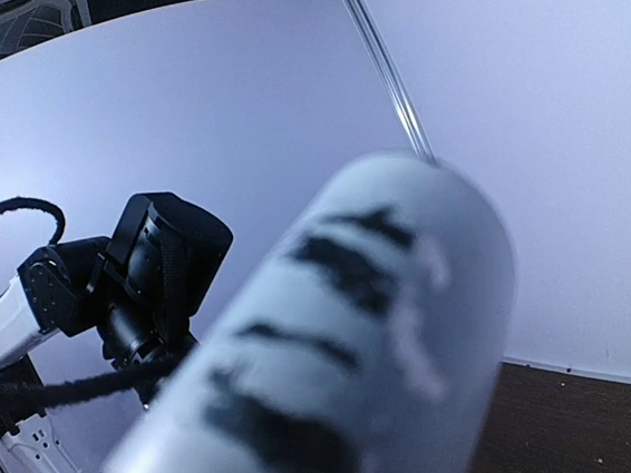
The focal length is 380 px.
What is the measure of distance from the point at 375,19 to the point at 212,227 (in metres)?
0.753

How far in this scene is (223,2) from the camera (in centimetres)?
65.7

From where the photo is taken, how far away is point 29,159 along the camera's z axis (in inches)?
19.84

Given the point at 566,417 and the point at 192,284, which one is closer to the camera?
the point at 192,284

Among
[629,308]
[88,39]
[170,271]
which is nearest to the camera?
[170,271]

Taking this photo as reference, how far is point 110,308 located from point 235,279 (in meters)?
0.388

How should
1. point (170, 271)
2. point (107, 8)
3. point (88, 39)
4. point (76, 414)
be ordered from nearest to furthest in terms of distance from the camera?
point (170, 271), point (76, 414), point (88, 39), point (107, 8)

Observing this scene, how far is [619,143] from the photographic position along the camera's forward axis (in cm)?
39.9

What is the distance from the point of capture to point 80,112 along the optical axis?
0.543 metres

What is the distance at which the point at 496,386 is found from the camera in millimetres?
645

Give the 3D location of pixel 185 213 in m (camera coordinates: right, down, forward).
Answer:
(-0.080, -0.014, 0.225)

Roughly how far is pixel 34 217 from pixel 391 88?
0.742 m

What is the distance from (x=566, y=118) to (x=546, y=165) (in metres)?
0.090

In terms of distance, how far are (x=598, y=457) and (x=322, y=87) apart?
793 millimetres

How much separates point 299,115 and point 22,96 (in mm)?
528

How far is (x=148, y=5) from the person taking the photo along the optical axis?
2.028 m

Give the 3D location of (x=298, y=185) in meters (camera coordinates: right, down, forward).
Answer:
(-0.031, -0.092, 0.677)

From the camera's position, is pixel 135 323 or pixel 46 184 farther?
pixel 46 184

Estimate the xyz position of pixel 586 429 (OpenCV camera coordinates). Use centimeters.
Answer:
(40.0, 28.8, 40.8)

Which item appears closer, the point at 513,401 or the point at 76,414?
the point at 76,414

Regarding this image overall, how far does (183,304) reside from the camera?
217 mm

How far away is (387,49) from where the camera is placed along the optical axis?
767 mm

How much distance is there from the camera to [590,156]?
45.1cm
